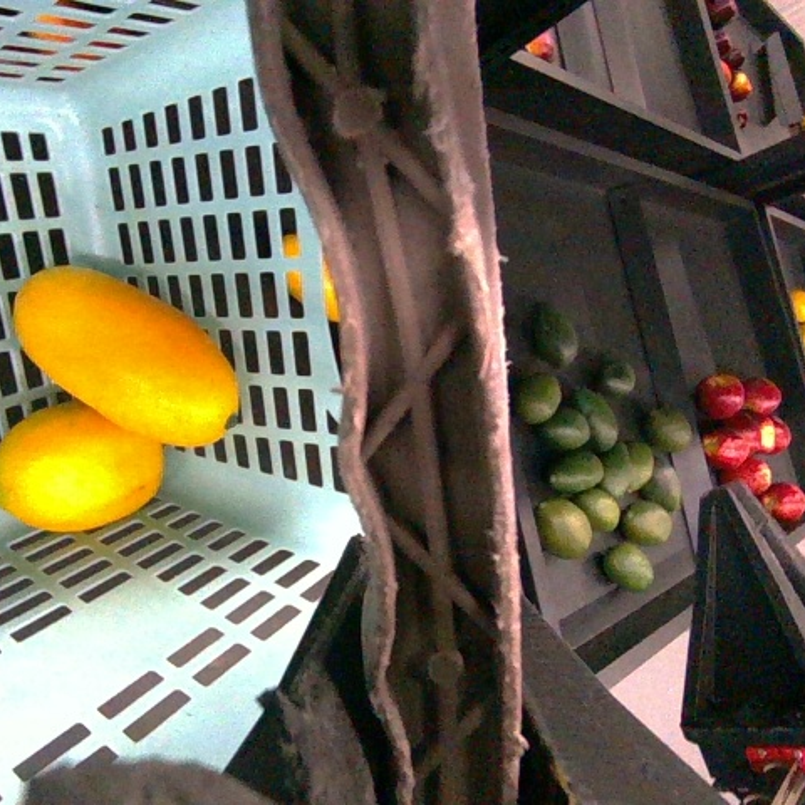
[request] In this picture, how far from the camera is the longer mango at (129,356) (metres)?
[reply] 0.280
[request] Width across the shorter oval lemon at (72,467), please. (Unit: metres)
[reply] 0.068
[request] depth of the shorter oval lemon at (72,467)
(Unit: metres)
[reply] 0.286
